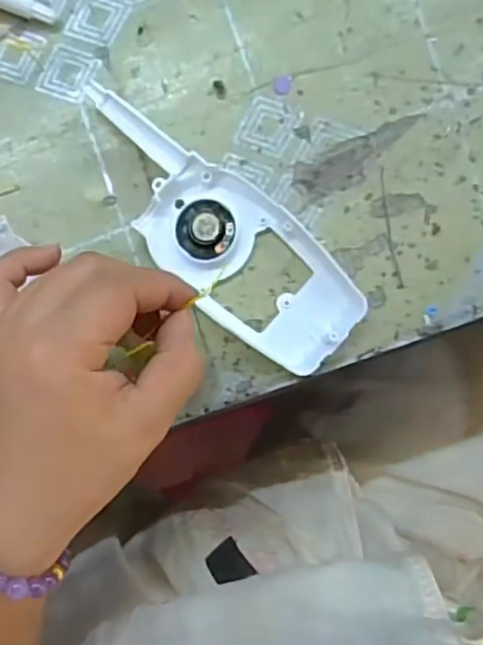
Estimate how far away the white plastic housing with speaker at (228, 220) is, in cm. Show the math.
Endpoints: (84, 87), (365, 316)
Actual size ~ 17.3 cm
Apparent size = sqrt((365 - 84)**2 + (316 - 87)**2) = 362 px
Focal length ~ 610 px
Depth = focal length * actual size / apparent size = 610 * 17.3 / 362 = 29.2 cm
